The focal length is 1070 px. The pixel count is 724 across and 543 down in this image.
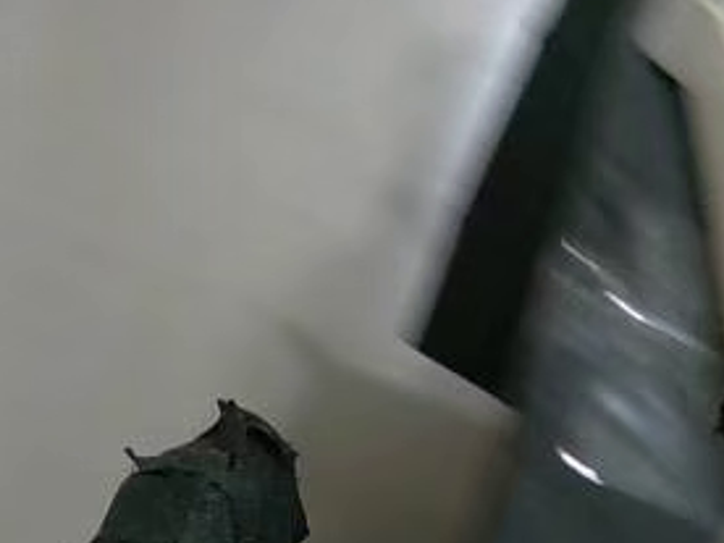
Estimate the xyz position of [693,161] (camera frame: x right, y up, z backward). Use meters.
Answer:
(0.132, 0.043, -0.419)

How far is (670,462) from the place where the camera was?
10.35 inches

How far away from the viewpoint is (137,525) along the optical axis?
0.080 m

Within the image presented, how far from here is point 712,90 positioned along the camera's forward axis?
446mm

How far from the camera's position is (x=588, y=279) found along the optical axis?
327mm

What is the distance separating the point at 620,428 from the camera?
10.62 inches

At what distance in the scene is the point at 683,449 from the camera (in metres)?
0.269

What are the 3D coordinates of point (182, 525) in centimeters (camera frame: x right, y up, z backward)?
(-1.3, -1.9, -7.9)

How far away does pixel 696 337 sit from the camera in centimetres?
31.4

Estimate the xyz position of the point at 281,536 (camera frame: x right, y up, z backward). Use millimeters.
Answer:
(-7, -24, -96)

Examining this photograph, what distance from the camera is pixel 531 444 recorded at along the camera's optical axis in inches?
10.36

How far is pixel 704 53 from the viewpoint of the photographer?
0.461m
